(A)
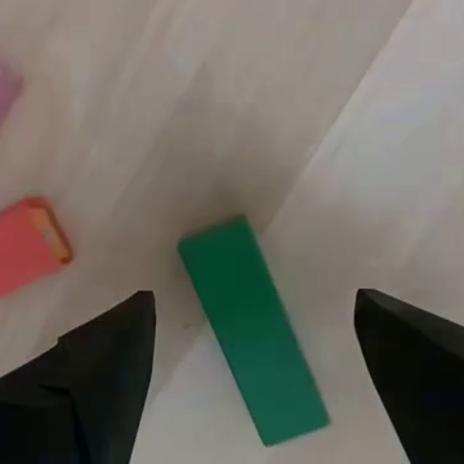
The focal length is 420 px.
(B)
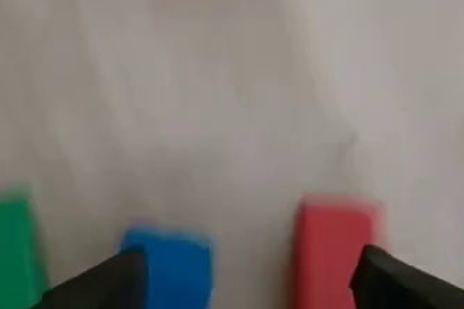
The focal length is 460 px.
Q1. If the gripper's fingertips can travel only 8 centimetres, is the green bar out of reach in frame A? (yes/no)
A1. no

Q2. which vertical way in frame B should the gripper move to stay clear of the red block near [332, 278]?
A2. up

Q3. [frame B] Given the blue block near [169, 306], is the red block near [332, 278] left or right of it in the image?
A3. right

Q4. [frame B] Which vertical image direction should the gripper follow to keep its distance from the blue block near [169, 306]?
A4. up

